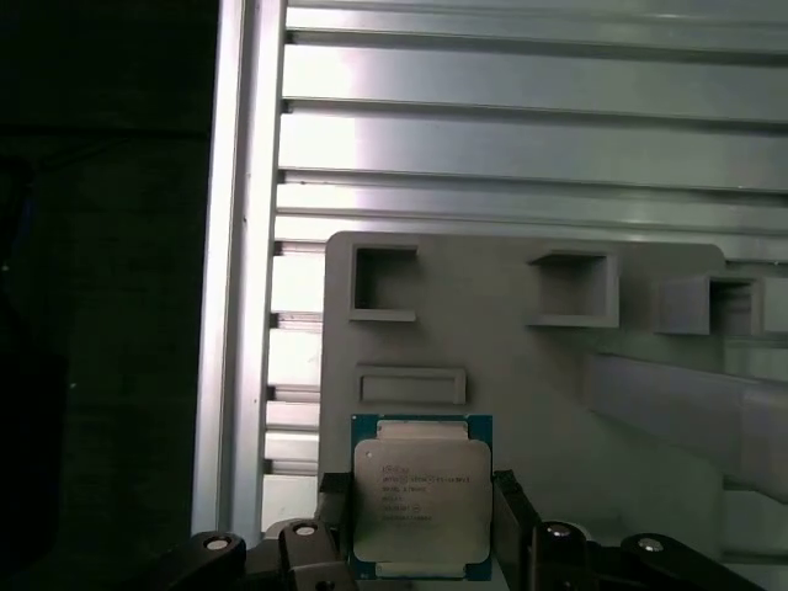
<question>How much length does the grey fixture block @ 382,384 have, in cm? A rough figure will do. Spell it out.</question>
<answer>Six centimetres</answer>
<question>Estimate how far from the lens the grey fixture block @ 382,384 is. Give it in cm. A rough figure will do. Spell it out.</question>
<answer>Twenty-five centimetres</answer>
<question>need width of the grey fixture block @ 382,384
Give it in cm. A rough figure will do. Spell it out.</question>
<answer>Two centimetres</answer>
